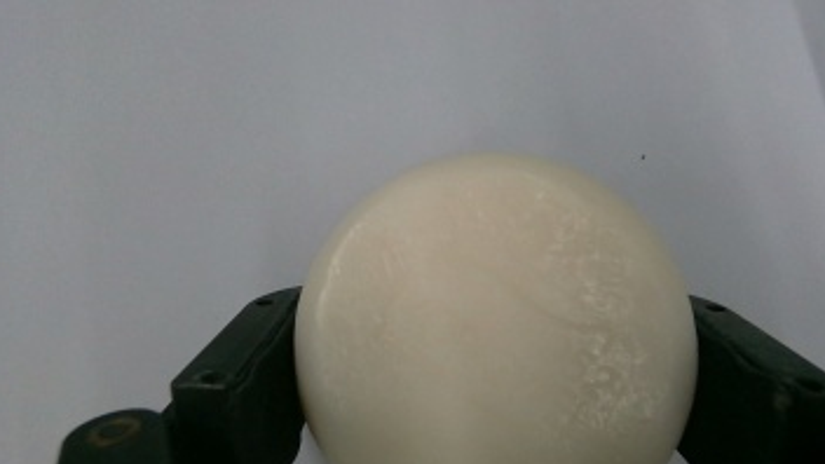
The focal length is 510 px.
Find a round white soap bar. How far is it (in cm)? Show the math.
Pixel: (498, 338)
Opposite edges: (296, 355), (694, 355)
Size in pixels = 694 − 296 = 398 px
True size ≈ 5.4 cm
Distance = focal length × true size / size in pixels = 510 × 5.4 / 398 = 6.9 cm
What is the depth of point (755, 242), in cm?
11.5
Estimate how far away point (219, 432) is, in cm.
6.3
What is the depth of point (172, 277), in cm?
11.3
